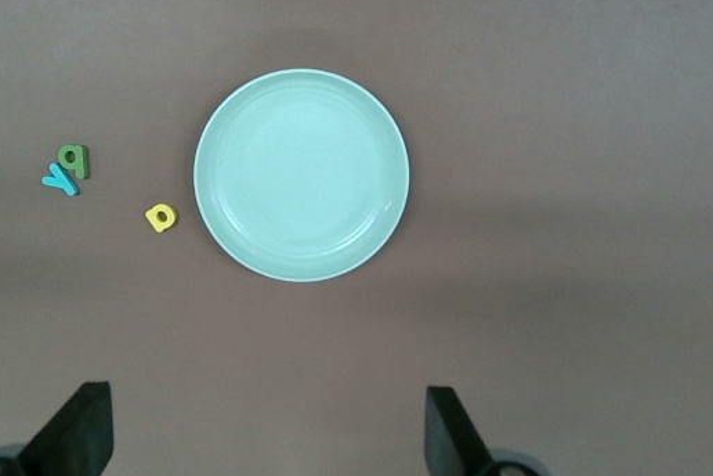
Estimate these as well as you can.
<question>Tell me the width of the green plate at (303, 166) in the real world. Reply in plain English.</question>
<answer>Width-wise, the green plate at (303, 166) comes in at 198mm.</answer>
